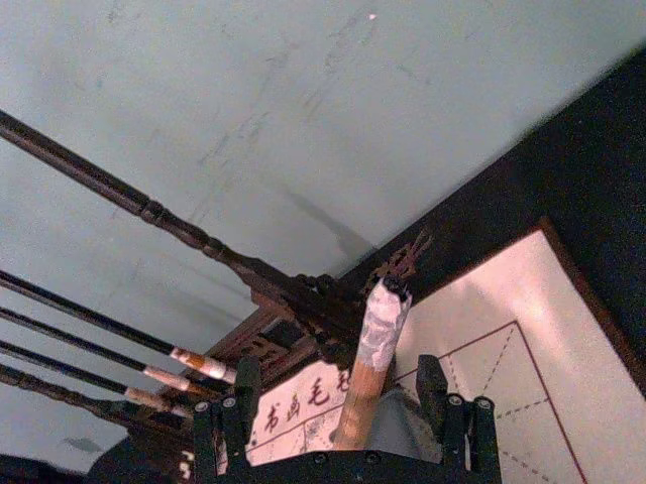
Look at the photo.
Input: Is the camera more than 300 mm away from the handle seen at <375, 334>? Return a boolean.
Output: False
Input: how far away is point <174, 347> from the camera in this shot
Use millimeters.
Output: That's 298 mm.
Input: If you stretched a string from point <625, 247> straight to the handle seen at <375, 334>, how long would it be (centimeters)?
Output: About 17.0 cm apart.
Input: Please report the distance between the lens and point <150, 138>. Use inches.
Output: Estimated at 13.0 in.
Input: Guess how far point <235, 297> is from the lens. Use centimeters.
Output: Close to 47.2 cm.
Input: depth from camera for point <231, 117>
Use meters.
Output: Roughly 0.317 m from the viewpoint.
